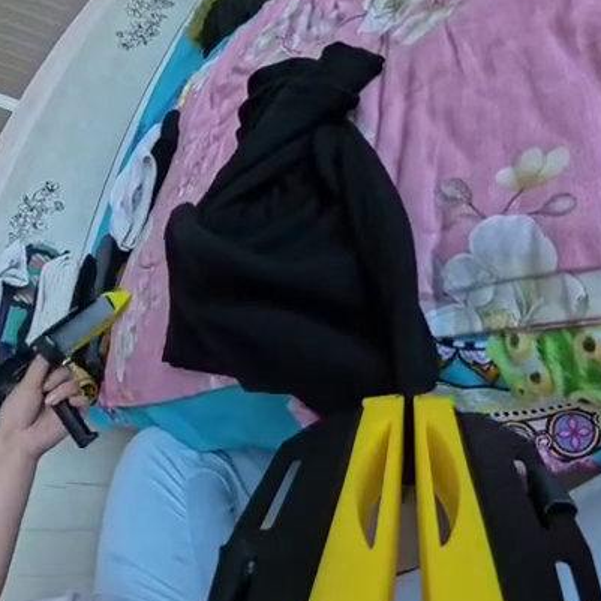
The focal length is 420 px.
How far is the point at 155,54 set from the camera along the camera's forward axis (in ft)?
6.068

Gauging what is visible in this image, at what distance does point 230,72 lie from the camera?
88.6 centimetres

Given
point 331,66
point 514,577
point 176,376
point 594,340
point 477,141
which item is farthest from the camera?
point 176,376

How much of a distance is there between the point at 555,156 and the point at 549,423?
7.12 inches

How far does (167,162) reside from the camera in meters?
1.046

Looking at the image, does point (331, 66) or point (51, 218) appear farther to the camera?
point (51, 218)

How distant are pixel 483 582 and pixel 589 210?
0.743ft

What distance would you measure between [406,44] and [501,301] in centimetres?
32.3

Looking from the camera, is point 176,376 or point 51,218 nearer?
point 176,376

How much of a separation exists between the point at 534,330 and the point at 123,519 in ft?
1.980

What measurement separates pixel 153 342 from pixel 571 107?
69.7cm

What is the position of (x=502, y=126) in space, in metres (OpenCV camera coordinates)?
(0.136, -0.131, 0.271)

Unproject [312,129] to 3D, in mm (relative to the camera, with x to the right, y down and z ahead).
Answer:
(6, -164, 400)

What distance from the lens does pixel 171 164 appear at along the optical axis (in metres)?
1.038

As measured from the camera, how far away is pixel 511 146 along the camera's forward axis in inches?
10.23

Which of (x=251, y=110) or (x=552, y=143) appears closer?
(x=552, y=143)

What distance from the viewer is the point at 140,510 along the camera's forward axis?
0.559 metres

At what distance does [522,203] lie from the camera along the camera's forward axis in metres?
0.241

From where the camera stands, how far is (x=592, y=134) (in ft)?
0.705

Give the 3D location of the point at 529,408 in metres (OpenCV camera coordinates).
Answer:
(0.155, 0.070, 0.251)

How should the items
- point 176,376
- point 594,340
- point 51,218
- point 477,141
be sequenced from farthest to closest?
1. point 51,218
2. point 176,376
3. point 477,141
4. point 594,340

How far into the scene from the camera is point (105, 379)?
3.314 ft

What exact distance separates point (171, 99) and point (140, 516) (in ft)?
4.690
